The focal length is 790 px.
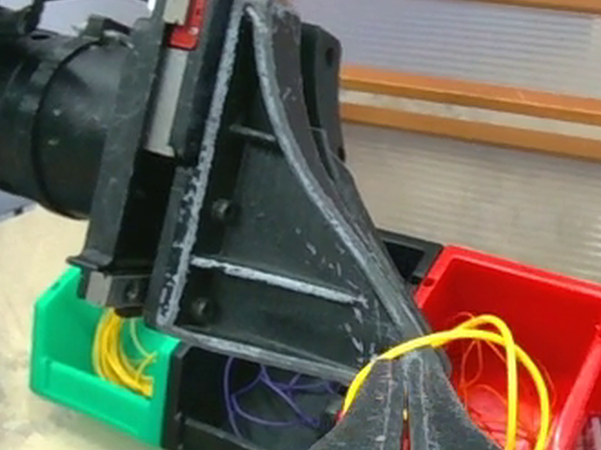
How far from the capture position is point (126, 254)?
23.2 centimetres

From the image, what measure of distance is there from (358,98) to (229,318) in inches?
21.02

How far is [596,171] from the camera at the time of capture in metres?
0.643

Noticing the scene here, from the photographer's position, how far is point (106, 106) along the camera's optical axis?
242 mm

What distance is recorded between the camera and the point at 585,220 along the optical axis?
1.998 feet

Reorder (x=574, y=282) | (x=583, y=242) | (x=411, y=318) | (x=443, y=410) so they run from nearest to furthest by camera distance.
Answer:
(x=443, y=410)
(x=411, y=318)
(x=574, y=282)
(x=583, y=242)

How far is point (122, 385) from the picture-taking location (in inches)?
22.09

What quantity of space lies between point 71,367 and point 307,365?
36.5 cm

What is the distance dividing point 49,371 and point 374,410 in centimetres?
48.7

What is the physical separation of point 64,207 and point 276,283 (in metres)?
0.074

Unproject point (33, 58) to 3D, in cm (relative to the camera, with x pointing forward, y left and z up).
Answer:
(25.5, 7.9, 4.9)

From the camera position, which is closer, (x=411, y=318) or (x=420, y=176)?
(x=411, y=318)

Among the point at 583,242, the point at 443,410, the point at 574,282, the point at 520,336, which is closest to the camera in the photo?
the point at 443,410

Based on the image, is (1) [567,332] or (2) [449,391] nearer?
(2) [449,391]

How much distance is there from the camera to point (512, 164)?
0.673m

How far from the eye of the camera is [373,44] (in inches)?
22.69

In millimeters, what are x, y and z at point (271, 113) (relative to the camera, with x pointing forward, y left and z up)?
(225, 7, 31)

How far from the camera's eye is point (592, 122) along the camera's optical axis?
464mm

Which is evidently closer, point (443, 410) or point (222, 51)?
point (443, 410)

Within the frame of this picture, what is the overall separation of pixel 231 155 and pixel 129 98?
0.031m

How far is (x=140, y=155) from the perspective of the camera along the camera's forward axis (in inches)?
8.98

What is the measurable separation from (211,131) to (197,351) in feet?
0.957

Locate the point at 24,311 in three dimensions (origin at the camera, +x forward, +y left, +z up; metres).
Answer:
(0.668, 0.219, -0.071)
